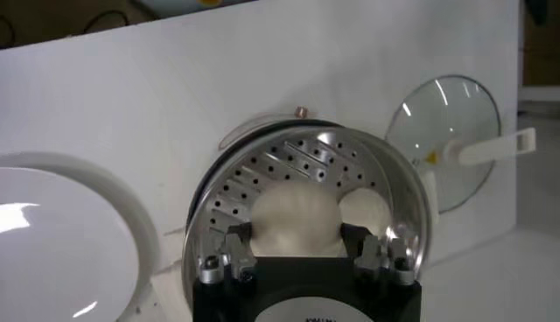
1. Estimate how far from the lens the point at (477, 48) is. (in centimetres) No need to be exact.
About 58 cm.
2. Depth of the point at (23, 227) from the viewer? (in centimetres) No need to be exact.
About 43 cm.
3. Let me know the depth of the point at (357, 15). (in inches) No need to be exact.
Somewhere near 20 in.
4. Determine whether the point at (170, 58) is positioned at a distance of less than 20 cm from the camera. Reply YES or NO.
NO
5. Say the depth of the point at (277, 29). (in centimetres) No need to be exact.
47 cm, roughly.
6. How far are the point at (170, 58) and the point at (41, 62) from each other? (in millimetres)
About 171 mm.
